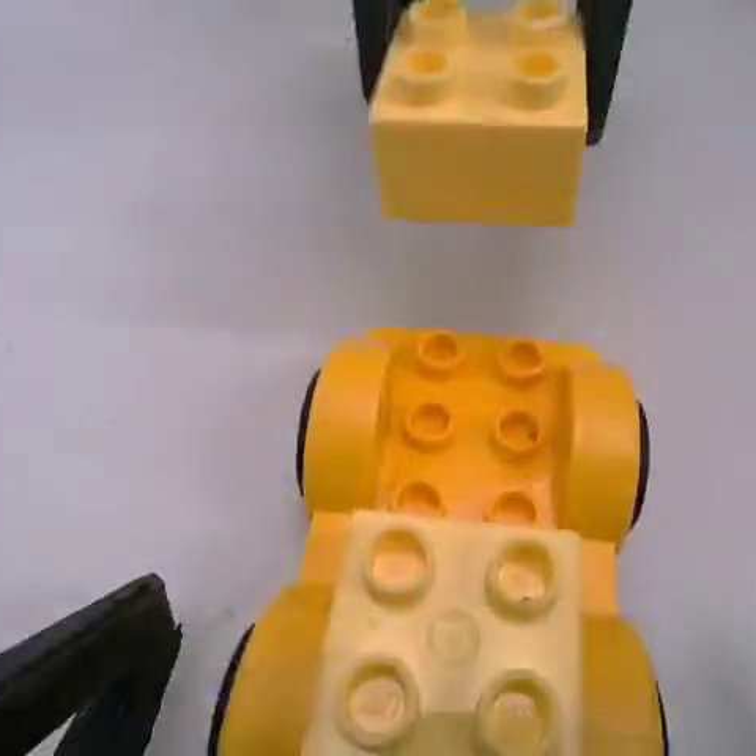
TCP delta to the yellow studded block at pixel 479,98 - right 1 mm, up 71 mm, forward 30 mm
